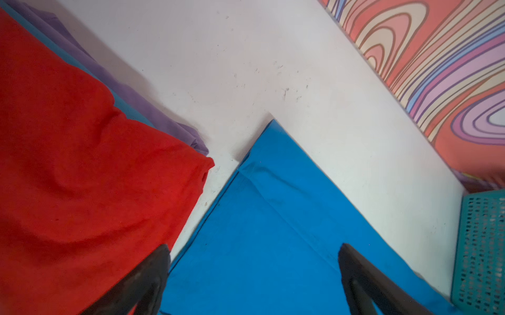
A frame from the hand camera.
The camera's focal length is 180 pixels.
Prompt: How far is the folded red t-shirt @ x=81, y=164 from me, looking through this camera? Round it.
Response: The camera is 13 cm from the folded red t-shirt @ x=81, y=164.

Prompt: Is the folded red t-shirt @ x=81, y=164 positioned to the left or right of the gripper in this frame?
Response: Confirmed: left.

